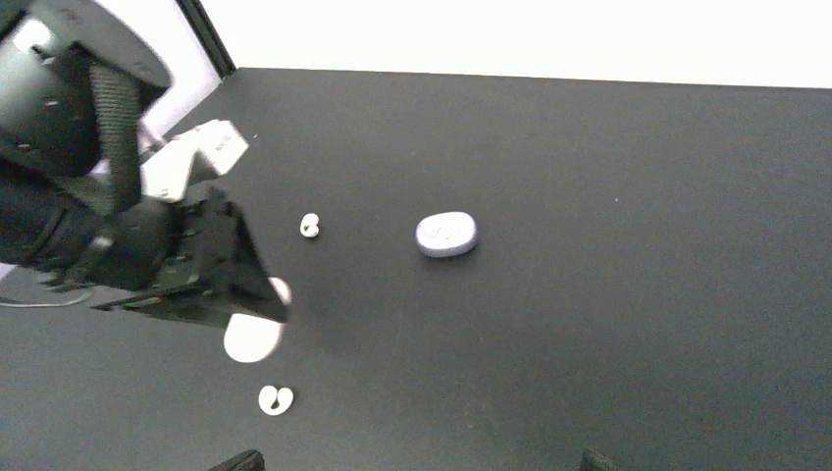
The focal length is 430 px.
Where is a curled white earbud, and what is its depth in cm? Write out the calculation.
Pixel: (273, 397)
Opposite edges: (259, 399), (292, 403)
Size in pixels = √((292 − 259)² + (403 − 399)²) = 33 px
True size ≈ 2.9 cm
Depth = focal length × true size / size in pixels = 430 × 2.9 / 33 = 37.8 cm
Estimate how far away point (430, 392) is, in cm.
34.4
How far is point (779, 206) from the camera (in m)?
0.395
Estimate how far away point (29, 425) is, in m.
0.399
